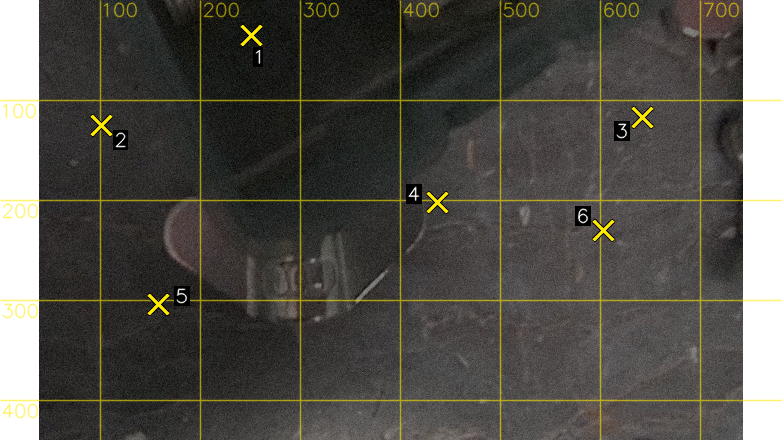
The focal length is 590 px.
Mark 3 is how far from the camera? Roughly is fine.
I'd estimate 17 centimeters.
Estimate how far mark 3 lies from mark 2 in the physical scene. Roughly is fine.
Best guess: 14 centimeters.
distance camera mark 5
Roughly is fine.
It's roughly 12 centimeters from the lens.
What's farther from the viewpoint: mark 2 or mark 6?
Mark 6 is further away.
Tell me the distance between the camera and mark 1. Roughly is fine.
Looks like 12 centimeters.
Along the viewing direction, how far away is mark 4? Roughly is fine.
About 15 centimeters.
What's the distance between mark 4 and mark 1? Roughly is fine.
Best guess: 6 centimeters.
